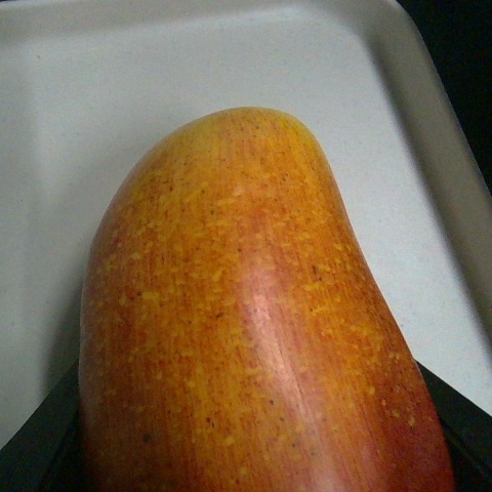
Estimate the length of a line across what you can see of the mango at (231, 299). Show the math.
Real span ≈ 5.1 cm
Endpoints: (82, 299), (383, 299)
Span in the image = 383 - 82 = 301 px
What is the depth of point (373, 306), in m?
0.07
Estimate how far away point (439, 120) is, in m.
0.13
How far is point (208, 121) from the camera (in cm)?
7.8
